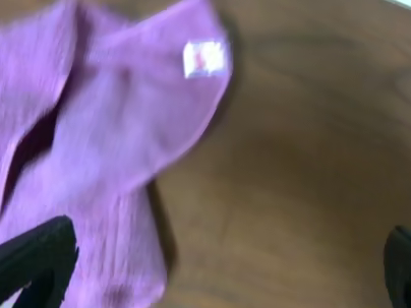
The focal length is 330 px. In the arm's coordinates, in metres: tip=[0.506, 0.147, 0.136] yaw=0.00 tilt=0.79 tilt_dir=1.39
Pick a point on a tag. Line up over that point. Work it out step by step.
Tag: at (205, 57)
Going straight down, the gripper lands at: (192, 246)
Gap right in the image ≈ 0.003 m
Gap up in the image ≈ 0.145 m
Image right, in the arm's axes = (cos(yaw), sin(yaw)) = (cos(0.00), sin(0.00)) = (1.000, 0.000)
Image up, in the arm's axes = (-sin(yaw), cos(yaw)) = (0.000, 1.000)
Move = gap right * image right + gap up * image up = 0.003 * (1.000, 0.000) + 0.145 * (0.000, 1.000) = (0.003, 0.145) m
New position = tip + move = (0.506, 0.147) + (0.003, 0.145) = (0.509, 0.292) m
Length of the move = sqrt(0.003^2 + 0.145^2) = 0.145 m
Lined up before the move (within 0.02 m)? 0.145 >= 0.02, so no
